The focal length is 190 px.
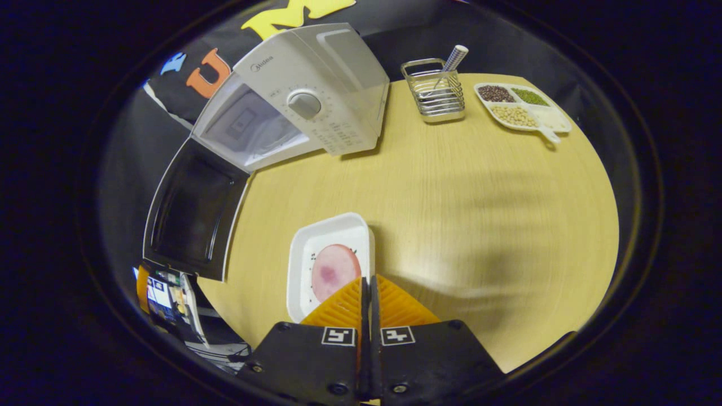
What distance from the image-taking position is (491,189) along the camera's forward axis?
16.5cm

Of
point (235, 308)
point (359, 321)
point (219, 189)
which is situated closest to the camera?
point (359, 321)

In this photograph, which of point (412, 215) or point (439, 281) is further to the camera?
point (412, 215)

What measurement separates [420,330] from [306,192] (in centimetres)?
28.3

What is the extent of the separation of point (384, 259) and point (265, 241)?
23.3 cm

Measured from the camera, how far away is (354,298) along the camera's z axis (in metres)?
0.110

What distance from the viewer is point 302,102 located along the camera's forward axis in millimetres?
161

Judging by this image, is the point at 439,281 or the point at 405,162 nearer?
the point at 439,281

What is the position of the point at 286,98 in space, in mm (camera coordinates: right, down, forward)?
(-91, -142, 161)

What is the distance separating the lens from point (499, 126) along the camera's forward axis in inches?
7.14

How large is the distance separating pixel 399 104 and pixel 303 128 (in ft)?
0.641

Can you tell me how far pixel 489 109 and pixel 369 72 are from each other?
0.687 feet

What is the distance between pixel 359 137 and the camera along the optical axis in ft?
0.751

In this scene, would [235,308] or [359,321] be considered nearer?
[359,321]

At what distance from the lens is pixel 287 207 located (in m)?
0.307

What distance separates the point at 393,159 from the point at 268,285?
304 mm

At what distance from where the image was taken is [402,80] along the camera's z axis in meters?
0.336

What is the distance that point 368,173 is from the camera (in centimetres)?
25.4

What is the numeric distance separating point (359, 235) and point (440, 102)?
25.7 cm

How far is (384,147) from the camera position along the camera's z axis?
10.29 inches

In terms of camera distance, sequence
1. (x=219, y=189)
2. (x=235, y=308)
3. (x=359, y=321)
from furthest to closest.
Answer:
(x=219, y=189), (x=235, y=308), (x=359, y=321)

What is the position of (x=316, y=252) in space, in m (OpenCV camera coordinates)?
(-0.060, 0.064, 0.212)

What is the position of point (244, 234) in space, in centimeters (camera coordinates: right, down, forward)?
(-27.5, 7.2, 34.7)
